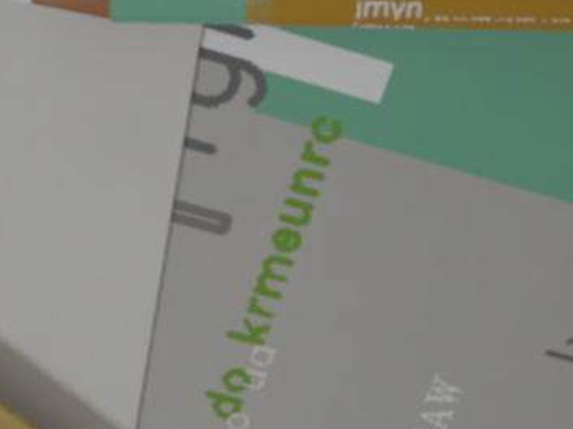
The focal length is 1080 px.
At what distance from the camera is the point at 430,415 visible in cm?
23.8

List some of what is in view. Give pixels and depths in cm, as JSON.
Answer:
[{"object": "pencil", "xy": [433, 4], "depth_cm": 19.5}]

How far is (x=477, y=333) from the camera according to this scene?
232 millimetres

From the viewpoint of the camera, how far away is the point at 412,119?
8.38 inches

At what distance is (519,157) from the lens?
0.218m

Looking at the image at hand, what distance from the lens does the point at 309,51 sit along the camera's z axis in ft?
0.674

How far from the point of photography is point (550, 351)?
0.771 feet

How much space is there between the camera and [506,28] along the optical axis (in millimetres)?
202

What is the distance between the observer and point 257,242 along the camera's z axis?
0.718 ft
